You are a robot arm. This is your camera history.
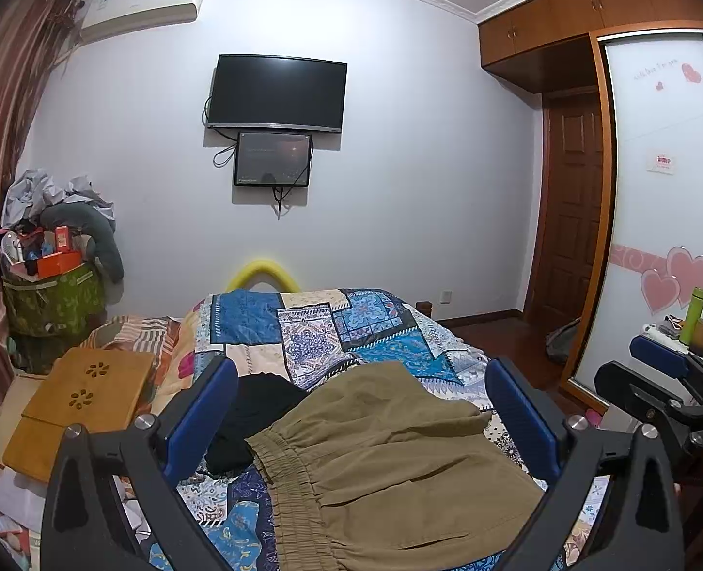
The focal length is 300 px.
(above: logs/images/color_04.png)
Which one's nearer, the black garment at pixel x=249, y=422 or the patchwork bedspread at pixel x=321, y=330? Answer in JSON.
{"answer": "black garment"}
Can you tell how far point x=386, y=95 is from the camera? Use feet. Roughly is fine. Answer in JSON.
{"answer_ft": 5}
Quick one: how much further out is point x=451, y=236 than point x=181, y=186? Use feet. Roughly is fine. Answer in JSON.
{"answer_ft": 2}
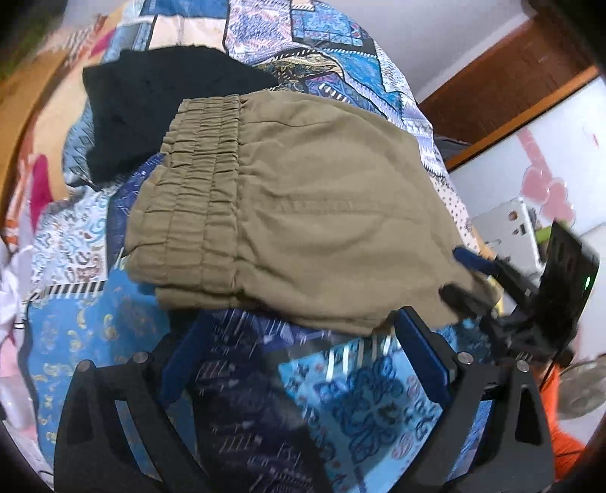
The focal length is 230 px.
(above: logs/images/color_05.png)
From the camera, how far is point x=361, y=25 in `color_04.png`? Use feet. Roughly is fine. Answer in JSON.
{"answer_ft": 4}
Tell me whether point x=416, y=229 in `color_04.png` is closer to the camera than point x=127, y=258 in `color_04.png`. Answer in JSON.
{"answer": false}
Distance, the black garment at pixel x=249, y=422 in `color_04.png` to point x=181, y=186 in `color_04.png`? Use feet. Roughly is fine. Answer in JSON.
{"answer_ft": 4}
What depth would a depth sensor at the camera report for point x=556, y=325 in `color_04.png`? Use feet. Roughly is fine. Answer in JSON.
{"answer_ft": 6}
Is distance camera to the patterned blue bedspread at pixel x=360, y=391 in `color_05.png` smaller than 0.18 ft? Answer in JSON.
{"answer": false}
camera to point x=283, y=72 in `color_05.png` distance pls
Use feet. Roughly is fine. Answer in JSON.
{"answer_ft": 1}
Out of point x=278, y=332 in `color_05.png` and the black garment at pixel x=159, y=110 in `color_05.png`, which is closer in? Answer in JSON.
{"answer": "point x=278, y=332 in `color_05.png`"}
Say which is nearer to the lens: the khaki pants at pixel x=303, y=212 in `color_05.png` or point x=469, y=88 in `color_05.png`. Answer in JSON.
{"answer": "khaki pants at pixel x=303, y=212 in `color_05.png`"}
